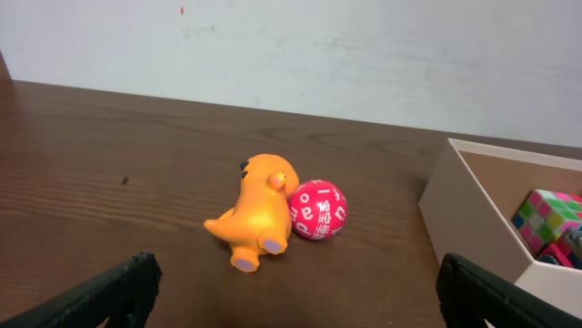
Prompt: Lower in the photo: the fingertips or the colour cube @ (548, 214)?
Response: The fingertips

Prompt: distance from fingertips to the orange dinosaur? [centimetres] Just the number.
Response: 16.3

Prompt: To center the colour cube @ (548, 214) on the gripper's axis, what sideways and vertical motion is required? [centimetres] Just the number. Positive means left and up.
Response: -29.1, -12.5

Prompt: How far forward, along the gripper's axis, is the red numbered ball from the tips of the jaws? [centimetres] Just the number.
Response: 17.4

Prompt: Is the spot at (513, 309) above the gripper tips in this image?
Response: No

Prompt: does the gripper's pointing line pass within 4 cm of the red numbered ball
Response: No

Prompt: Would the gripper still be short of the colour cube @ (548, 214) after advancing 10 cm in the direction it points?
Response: Yes

